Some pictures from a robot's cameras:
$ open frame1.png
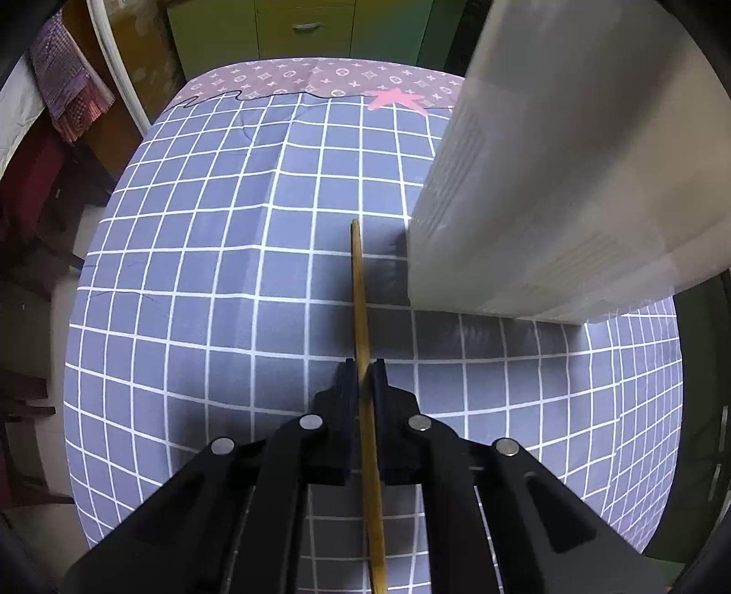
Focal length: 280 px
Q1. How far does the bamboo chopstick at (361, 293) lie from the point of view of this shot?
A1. 5.6 in

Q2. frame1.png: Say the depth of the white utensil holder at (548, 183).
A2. 1.7 in

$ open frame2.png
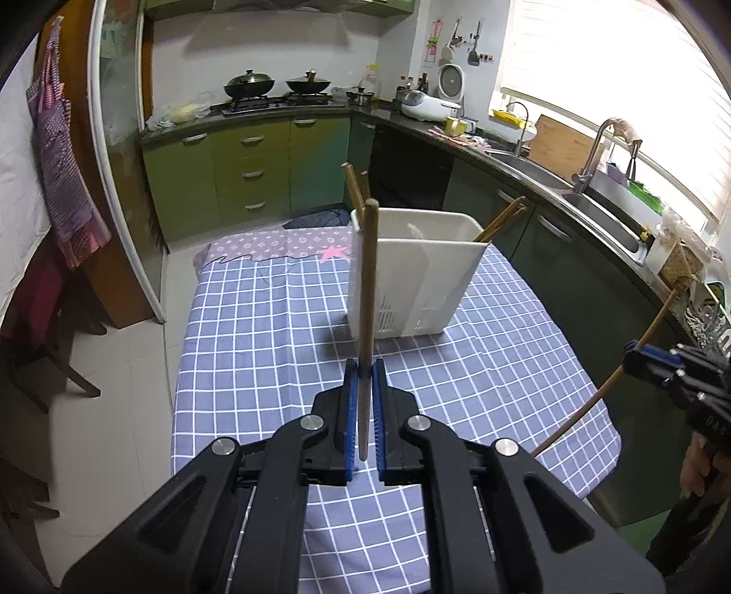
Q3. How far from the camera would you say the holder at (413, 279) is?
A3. 11.5 in

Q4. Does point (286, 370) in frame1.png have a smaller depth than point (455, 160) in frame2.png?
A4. yes

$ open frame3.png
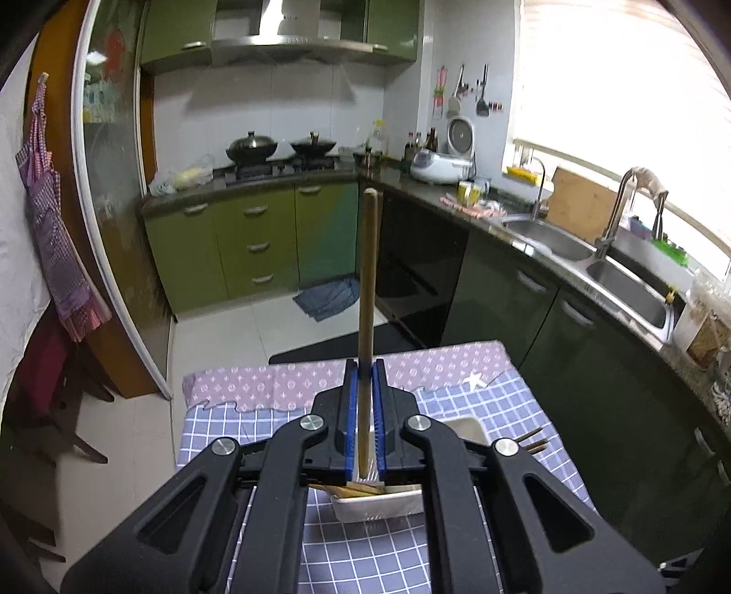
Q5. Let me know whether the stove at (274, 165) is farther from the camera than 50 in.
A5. yes

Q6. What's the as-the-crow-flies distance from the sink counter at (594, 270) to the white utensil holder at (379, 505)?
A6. 38.0 in

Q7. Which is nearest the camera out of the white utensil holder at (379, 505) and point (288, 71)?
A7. the white utensil holder at (379, 505)

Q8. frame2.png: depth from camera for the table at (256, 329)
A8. 14.0 in

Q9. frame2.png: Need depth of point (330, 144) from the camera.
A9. 62.4 in

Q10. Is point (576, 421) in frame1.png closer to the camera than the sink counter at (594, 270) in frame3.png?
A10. yes

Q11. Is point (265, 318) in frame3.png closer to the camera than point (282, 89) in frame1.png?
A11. no

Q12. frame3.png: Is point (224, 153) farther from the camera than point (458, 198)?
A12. yes

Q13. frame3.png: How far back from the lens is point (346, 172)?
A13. 61.5 in

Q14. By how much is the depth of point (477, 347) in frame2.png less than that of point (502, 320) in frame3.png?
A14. 21.3 in

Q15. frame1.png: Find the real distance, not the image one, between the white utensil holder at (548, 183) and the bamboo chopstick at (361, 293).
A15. 4.2 in

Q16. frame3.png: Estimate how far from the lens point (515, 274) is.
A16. 32.2 in

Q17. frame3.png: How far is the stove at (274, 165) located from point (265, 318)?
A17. 38.9 in

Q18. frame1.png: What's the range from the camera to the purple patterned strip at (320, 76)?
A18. 8.0 in

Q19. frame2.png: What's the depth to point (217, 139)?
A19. 47.6 in

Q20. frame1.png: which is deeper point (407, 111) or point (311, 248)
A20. point (407, 111)

